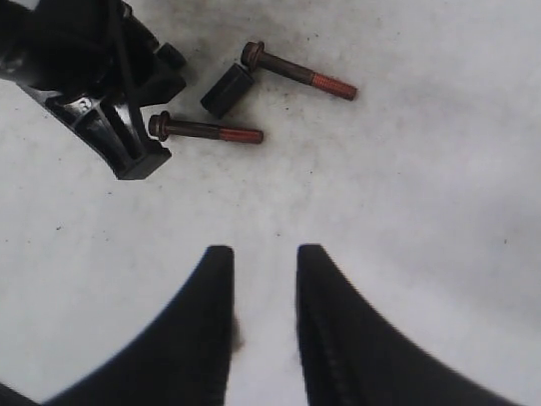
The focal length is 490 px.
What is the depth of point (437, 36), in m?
0.289
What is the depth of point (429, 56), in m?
0.290
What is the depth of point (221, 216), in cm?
32.0
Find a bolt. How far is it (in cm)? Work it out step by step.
Pixel: (255, 58)
Endpoints: (242, 52), (349, 84)
Size in pixels = √((349 - 242)² + (84 - 52)²) = 112 px
Actual size ≈ 6.8 cm
Distance from the camera = focal length · actual size / size in pixels = 490 · 6.8 / 112 = 29.8 cm
